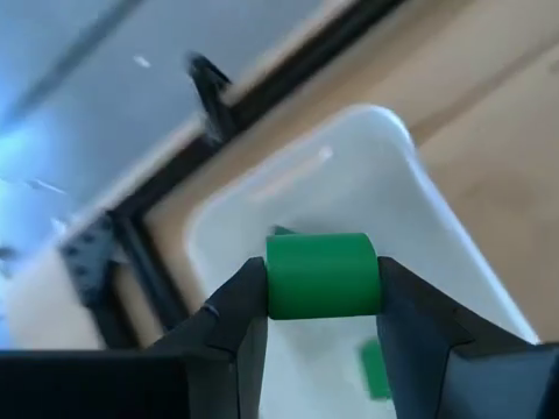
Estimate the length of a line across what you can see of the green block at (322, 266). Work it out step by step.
Actual span ≈ 2.3 cm
Opposite edges: (321, 234), (325, 318)
Span in the image = √((325 − 321)² + (318 − 234)²) = 84 px
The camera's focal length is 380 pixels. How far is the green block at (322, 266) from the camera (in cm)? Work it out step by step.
Depth = focal length × actual span ÷ span in the image = 380 × 2.3 ÷ 84 = 10.4 cm
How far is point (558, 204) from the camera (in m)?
0.233
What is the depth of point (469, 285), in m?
0.242
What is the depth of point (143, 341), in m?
0.313
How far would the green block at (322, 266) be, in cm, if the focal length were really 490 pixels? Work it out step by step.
Depth = focal length × actual span ÷ span in the image = 490 × 2.3 ÷ 84 = 13.4 cm
